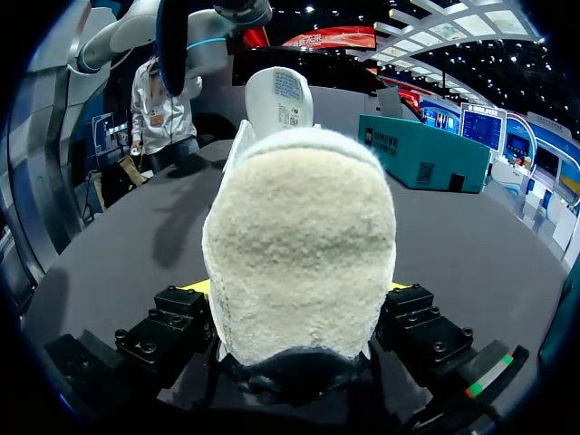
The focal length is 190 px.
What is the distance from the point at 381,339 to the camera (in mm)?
70

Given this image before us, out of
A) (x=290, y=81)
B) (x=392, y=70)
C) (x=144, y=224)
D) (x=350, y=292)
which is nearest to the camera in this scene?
(x=350, y=292)

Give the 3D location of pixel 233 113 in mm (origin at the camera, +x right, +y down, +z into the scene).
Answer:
(-805, -1260, 2247)

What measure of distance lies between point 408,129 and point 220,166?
1.479 feet

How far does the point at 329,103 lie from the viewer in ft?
7.383

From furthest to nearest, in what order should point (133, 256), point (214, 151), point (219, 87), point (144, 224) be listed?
1. point (219, 87)
2. point (214, 151)
3. point (144, 224)
4. point (133, 256)

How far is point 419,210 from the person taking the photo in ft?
0.882

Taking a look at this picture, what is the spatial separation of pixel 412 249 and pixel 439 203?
190mm

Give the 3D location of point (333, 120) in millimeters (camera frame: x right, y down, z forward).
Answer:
(532, -1171, 2348)

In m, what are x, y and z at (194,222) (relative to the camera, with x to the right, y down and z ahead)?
(-0.132, 0.018, 0.230)

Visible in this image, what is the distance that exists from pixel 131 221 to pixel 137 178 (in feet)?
5.366

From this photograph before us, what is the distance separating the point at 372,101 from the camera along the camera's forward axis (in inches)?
88.59

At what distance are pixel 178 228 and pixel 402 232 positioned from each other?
0.288 m

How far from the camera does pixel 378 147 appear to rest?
0.486 m

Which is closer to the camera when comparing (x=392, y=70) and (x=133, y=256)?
(x=133, y=256)

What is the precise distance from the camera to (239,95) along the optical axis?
216.4 centimetres

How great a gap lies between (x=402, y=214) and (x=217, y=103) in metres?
2.669

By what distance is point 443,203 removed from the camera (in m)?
0.295

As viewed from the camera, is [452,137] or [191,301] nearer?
[191,301]

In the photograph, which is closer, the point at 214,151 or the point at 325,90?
the point at 214,151

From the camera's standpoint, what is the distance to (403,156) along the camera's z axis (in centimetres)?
36.4

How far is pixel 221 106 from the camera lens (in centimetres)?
219.6

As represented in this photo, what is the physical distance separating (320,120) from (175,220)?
2.464 metres
